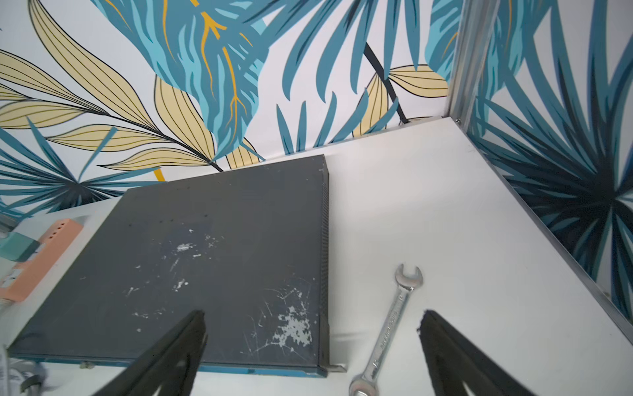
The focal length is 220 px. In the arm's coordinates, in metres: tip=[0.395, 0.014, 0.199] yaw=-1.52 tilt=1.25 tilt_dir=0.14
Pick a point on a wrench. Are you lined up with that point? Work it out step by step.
Wrench: pixel (359, 384)
Going straight down, the gripper lands at: (356, 384)
Gap right in the image ≈ 0.002 m
Gap up in the image ≈ 0.000 m
Image right, in the arm's axes = (cos(yaw), sin(yaw)) = (cos(-1.52), sin(-1.52)) = (0.051, -0.999)
Image up, in the arm's axes = (-sin(yaw), cos(yaw)) = (0.999, 0.051)
Move = gap right · image right + gap up · image up = 0.002 · (0.051, -0.999) + 0.000 · (0.999, 0.051) = (0.000, -0.002) m
Target = tip + move = (0.395, 0.014) + (0.000, -0.002) = (0.395, 0.012) m
Distance to move = √(0.000² + (-0.002)²) = 0.002 m
Lined up (within 0.02 m)? 0.002 < 0.02, so yes
